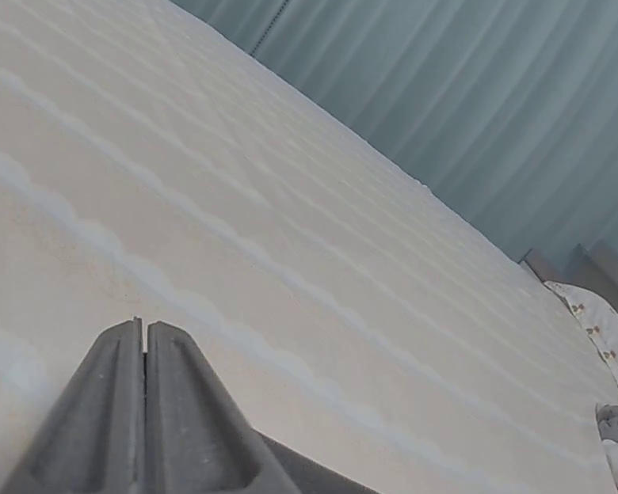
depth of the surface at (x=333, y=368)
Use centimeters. I'd estimate 25.1 centimeters.
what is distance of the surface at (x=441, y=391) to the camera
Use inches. Somewhere near 13.0 inches.
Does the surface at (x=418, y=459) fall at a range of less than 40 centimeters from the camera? yes
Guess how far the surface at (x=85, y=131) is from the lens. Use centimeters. Approximately 23.0 centimeters.
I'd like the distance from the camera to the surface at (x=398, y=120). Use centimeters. It's about 137.9 centimeters away.
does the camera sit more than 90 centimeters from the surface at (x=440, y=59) yes
